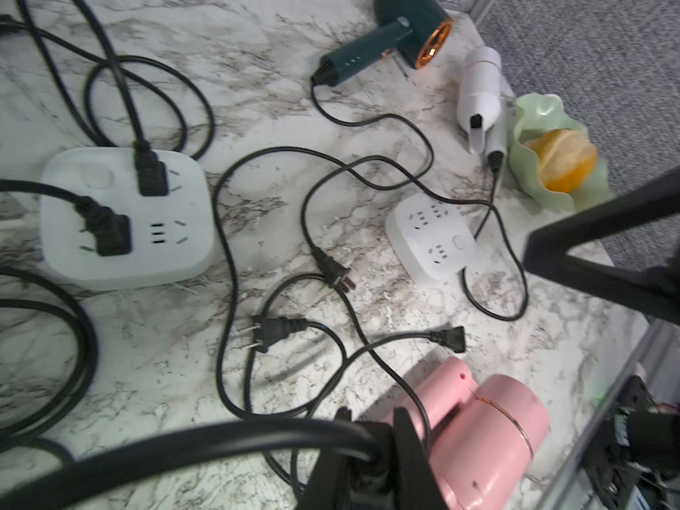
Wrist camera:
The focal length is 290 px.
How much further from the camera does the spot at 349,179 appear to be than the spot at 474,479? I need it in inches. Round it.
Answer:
~5in
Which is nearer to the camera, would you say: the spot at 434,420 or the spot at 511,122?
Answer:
the spot at 434,420
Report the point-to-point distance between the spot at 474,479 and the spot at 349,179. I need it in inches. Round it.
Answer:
~11in
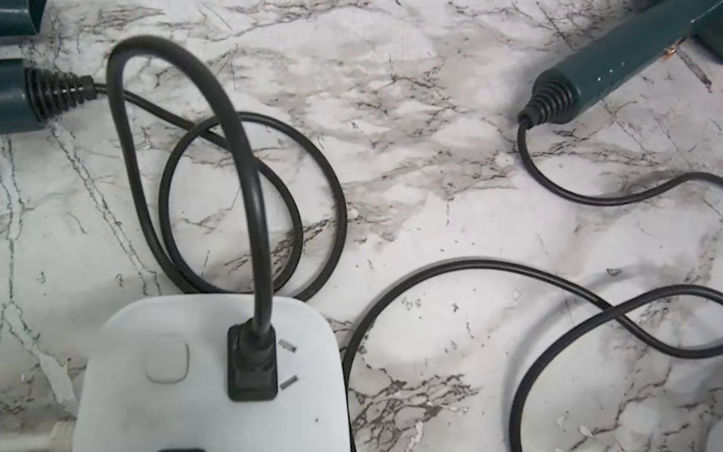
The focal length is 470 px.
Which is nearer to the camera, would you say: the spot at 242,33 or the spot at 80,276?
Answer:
the spot at 80,276
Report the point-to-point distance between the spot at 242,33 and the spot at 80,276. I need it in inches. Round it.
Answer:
~7in
